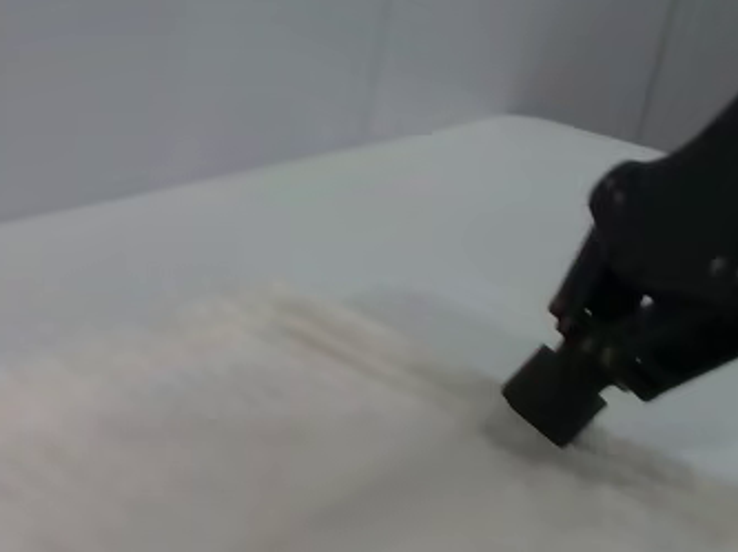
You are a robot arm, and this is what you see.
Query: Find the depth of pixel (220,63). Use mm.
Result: 578
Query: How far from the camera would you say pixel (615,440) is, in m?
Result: 0.392
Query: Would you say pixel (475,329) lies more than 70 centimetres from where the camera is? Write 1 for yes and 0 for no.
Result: 0
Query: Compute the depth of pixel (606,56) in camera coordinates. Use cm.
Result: 93.3
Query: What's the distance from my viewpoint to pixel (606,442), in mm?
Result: 389
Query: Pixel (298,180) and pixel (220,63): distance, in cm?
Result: 6.7
